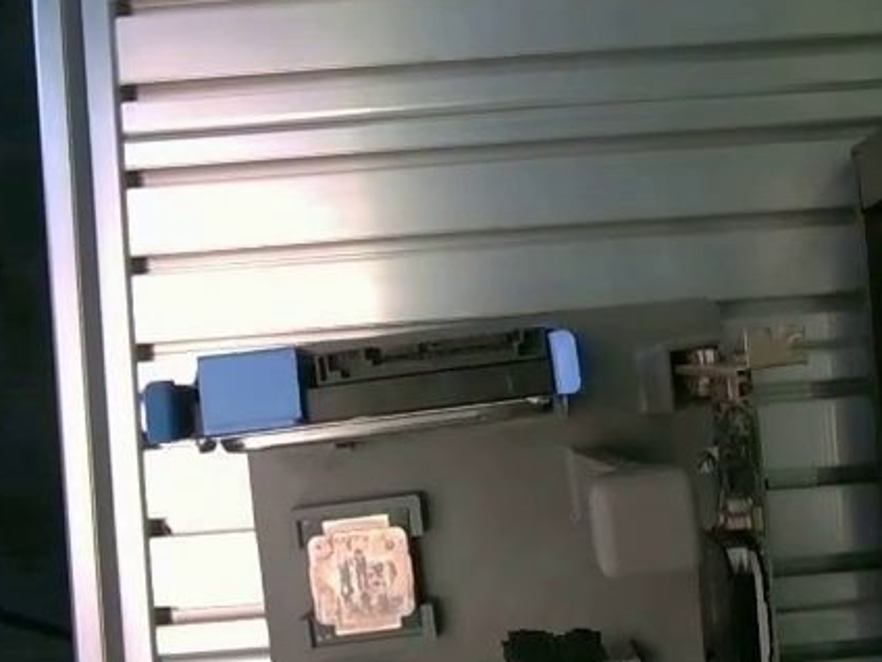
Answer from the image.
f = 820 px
I'm wondering whether the square silver processor chip is less wide than 0.03 m. True or false?

False.

How far from the camera would you say the square silver processor chip is in m? No need to be exact. Number only.

0.35

